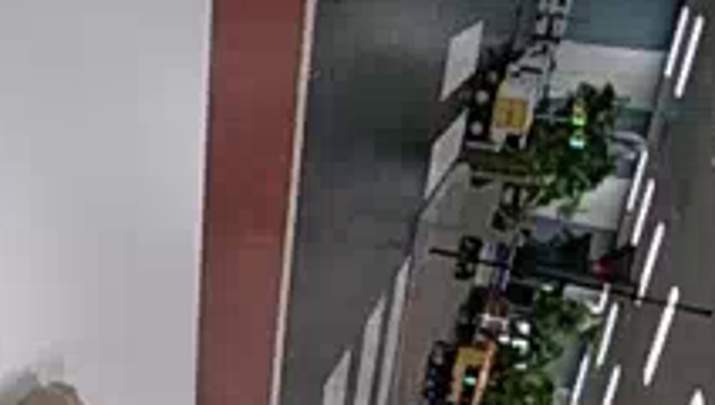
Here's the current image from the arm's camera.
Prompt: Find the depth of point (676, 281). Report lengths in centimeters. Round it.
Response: roughly 939 cm

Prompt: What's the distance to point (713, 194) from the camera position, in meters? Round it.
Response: roughly 8.65 m

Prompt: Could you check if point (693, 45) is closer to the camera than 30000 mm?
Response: yes

